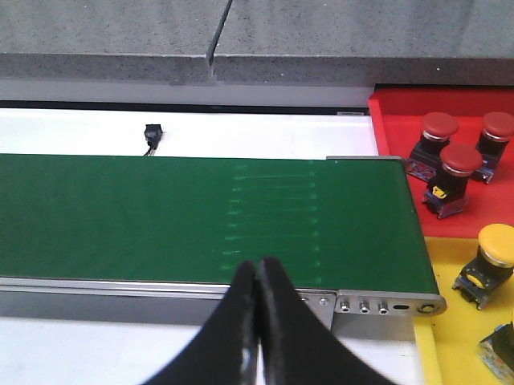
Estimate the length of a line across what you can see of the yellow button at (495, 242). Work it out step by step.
Real size ≈ 3.5 cm
Edge pixels: (495, 224), (495, 265)
Apparent size = 265 - 224 = 41 px
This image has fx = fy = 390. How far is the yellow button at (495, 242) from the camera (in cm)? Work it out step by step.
Depth = focal length * real size / apparent size = 390 * 3.5 / 41 = 33.3 cm
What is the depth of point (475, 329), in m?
0.34
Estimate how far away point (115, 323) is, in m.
0.36
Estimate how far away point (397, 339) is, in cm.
34.3
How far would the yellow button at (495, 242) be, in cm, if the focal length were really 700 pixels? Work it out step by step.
Depth = focal length * real size / apparent size = 700 * 3.5 / 41 = 59.8 cm
